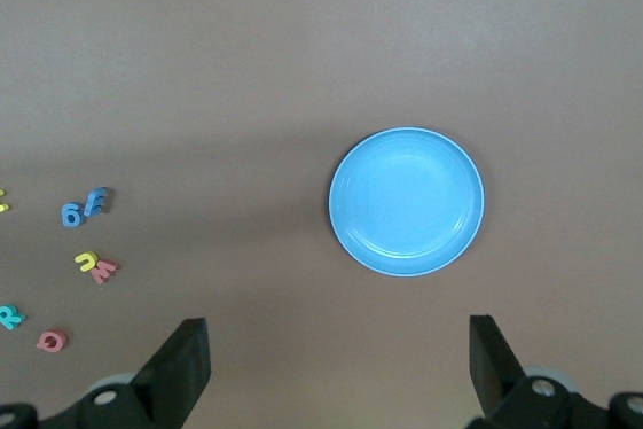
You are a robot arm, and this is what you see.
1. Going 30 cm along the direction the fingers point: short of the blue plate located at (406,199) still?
Yes.
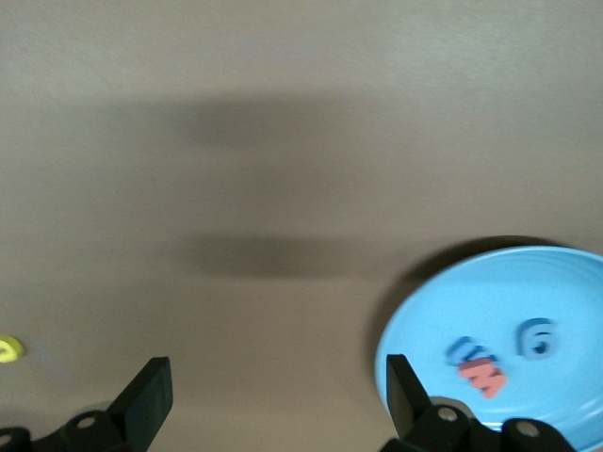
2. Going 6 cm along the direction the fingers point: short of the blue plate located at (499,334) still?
Yes.
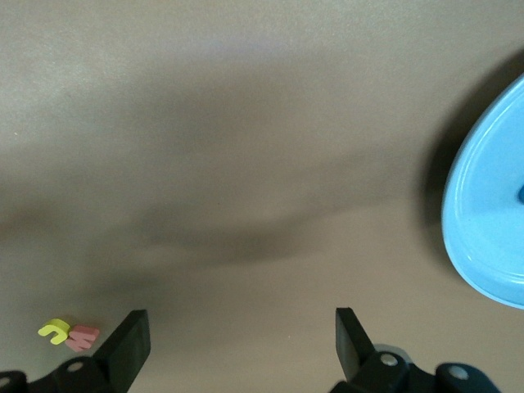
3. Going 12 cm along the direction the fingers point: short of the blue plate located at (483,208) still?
No.
